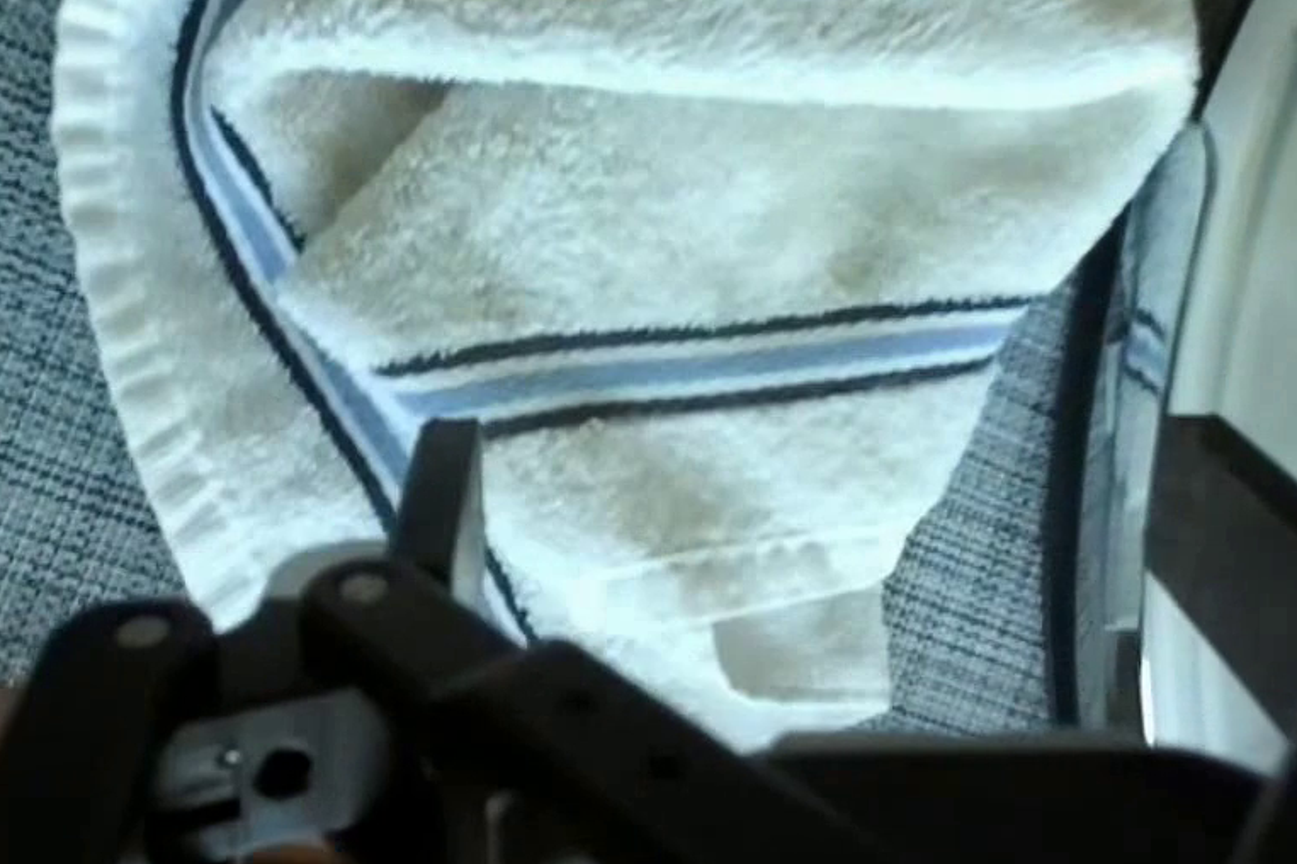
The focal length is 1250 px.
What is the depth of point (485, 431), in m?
0.220
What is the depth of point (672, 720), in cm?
9.0
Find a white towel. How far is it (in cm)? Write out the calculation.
Pixel: (628, 45)
Edge pixels: (60, 37), (1064, 274)
Size in pixels = √((1064 − 60)² + (274 − 37)²) = 1032 px
Physical size ≈ 19.4 cm
Depth = focal length × physical size ÷ size in pixels = 1250 × 19.4 ÷ 1032 = 23.5 cm
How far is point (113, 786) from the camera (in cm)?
8.8
